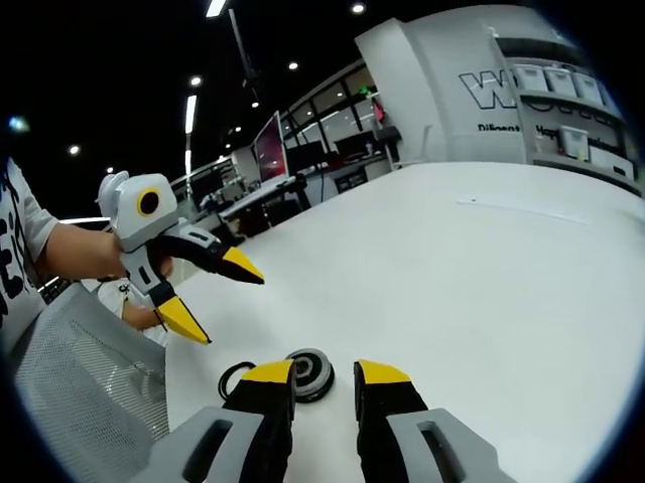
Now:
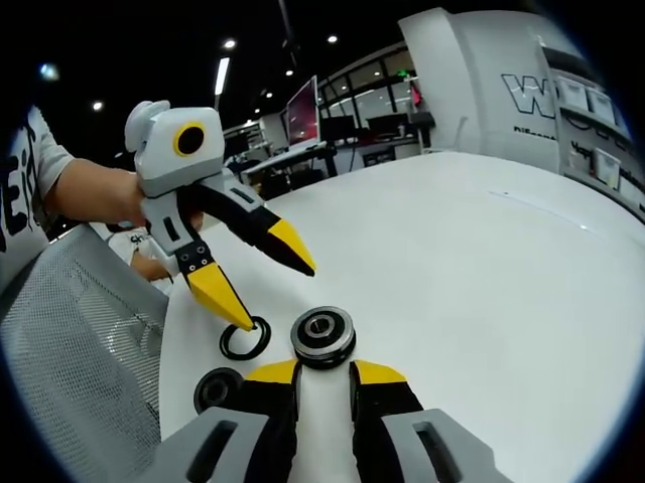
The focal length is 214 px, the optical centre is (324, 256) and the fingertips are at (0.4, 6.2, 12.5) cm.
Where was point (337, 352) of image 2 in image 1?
[318, 388]
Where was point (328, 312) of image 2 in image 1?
[306, 354]
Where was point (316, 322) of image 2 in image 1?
[298, 364]
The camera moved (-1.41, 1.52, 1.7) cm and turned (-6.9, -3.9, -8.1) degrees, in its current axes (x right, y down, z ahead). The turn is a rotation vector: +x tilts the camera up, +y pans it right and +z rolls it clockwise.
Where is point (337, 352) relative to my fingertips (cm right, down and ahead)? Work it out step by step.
In image 1: (318, 388)
Lens distortion: too large to triangulate
Estimated depth ≈ 11.8 cm
Right of the camera ≈ 0.8 cm
Down from the camera ≈ 5.8 cm
Offset = (right, down, depth) − fingertips = (0.8, 5.8, 11.8) − (0.4, 6.2, 12.5) = (0.4, -0.4, -0.7) cm
If I closed now, would that point be between the fingertips? yes
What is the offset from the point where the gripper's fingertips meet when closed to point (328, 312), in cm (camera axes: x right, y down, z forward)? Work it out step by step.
In image 1: (306, 354)
Lens distortion: too large to triangulate
Estimated depth ≈ 14.1 cm
Right of the camera = (x − centre x) × depth ÷ focal length = (328 − 324) × 14.1 ÷ 214 = 0.3 cm
Down from the camera = (y − centre y) × depth ÷ focal length = (312 − 256) × 14.1 ÷ 214 = 3.7 cm
Offset = (right, down, depth) − fingertips = (0.3, 3.7, 14.1) − (0.4, 6.2, 12.5) = (-0.1, -2.5, 1.6) cm
If I closed now, would that point be between the fingertips? no
